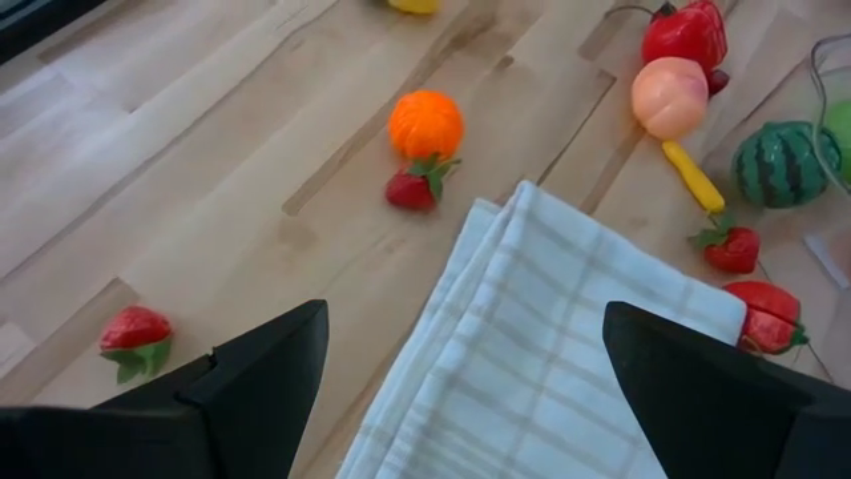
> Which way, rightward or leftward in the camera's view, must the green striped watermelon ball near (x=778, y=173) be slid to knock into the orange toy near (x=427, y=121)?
leftward
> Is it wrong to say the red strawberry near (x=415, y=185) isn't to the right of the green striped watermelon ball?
no
